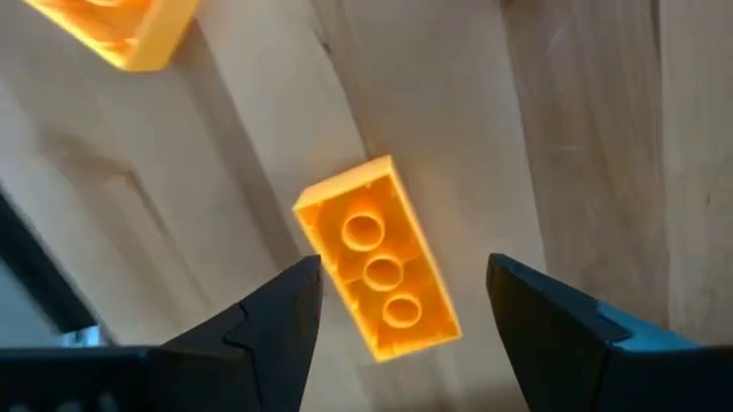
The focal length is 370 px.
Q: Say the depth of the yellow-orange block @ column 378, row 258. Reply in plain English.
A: 11.5 cm or so.
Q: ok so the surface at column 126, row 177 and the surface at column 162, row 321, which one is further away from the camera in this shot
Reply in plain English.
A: Probably the surface at column 162, row 321.
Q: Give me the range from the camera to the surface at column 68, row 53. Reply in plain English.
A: The surface at column 68, row 53 sits about 11.7 cm away.
